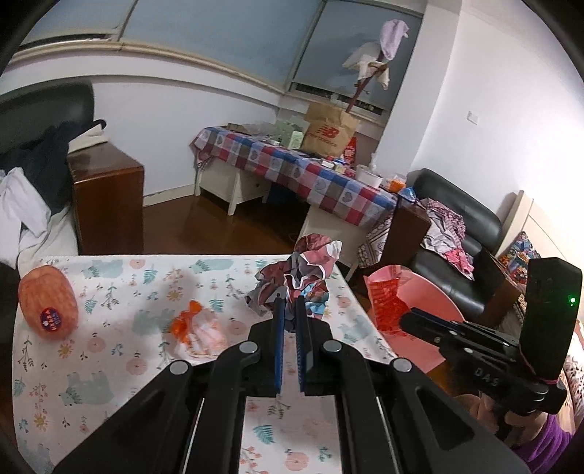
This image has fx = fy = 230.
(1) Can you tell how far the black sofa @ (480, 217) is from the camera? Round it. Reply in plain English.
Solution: Roughly 114 cm from the viewpoint.
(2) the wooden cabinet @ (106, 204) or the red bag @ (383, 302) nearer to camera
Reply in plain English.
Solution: The red bag, I think.
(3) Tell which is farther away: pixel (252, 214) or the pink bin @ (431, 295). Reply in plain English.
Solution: Pixel (252, 214), it's more distant.
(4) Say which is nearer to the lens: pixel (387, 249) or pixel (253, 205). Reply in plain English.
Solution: Pixel (387, 249) is the nearer one.
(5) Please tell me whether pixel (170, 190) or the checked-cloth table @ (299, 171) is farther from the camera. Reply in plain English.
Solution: That would be pixel (170, 190).
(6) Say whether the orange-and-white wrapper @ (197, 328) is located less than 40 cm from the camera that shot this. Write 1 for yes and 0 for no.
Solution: 1
